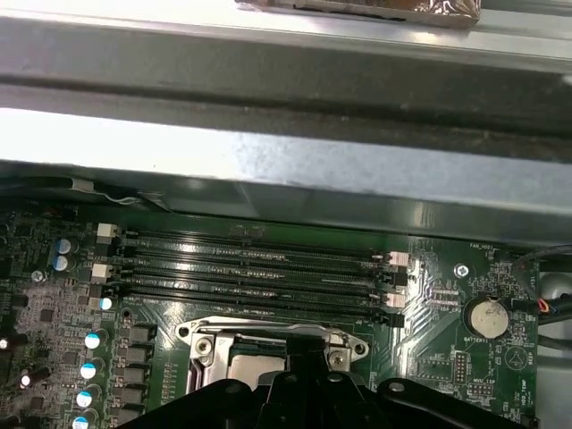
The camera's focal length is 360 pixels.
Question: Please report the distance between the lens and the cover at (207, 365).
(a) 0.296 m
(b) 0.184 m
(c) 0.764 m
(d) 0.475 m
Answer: (b)

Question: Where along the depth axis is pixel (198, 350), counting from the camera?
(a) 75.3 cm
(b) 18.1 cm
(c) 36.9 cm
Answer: (b)

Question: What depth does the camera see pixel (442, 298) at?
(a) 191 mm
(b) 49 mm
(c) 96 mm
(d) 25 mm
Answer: (a)

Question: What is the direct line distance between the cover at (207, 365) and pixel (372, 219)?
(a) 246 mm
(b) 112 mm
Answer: (b)

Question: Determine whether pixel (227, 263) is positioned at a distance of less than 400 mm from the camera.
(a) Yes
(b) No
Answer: (a)

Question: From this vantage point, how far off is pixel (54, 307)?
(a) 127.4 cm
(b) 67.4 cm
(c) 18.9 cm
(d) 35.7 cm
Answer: (c)

